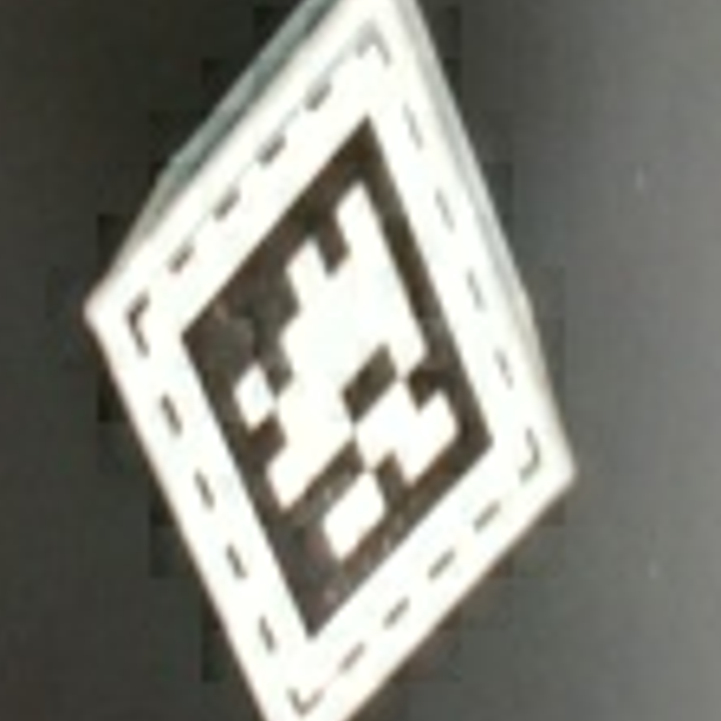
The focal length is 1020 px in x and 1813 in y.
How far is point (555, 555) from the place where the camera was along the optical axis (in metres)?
0.125

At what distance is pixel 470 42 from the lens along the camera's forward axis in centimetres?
11.5

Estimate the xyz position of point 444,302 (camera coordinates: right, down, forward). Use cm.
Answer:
(0.7, -0.3, 8.9)

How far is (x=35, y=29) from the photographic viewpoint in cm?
11.6

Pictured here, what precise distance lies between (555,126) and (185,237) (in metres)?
0.047

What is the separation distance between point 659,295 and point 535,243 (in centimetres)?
1.5

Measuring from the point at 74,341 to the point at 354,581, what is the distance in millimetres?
45

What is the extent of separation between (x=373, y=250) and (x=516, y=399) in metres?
0.015

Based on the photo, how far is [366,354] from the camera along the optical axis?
9.0cm

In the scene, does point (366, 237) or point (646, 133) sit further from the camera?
point (646, 133)

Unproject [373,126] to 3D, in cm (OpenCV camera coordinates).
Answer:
(0.1, -1.2, 9.1)

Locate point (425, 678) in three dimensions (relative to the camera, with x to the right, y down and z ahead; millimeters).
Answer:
(8, 22, 128)

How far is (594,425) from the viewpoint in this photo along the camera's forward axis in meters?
0.122

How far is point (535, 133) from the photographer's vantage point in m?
0.117

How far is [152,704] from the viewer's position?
5.10 inches

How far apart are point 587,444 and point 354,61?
0.050m

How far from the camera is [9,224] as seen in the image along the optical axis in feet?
0.392

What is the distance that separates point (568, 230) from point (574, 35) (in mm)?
13

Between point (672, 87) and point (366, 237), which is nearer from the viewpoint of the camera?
point (366, 237)

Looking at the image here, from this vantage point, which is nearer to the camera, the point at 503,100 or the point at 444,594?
the point at 444,594

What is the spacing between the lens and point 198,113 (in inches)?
4.60
